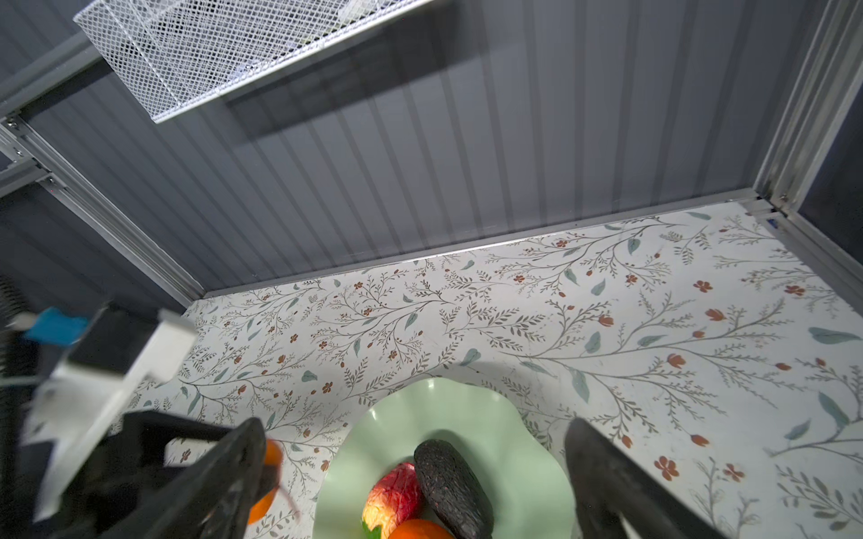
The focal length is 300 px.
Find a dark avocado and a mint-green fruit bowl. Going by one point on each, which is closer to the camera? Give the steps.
Dark avocado: pixel (456, 498), depth ≈ 26.4 cm
Mint-green fruit bowl: pixel (463, 414), depth ≈ 31.9 cm
Comparison: 26.4 < 31.9
Answer: dark avocado
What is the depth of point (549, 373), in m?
0.356
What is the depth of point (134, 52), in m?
0.350
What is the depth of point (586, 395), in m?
0.327
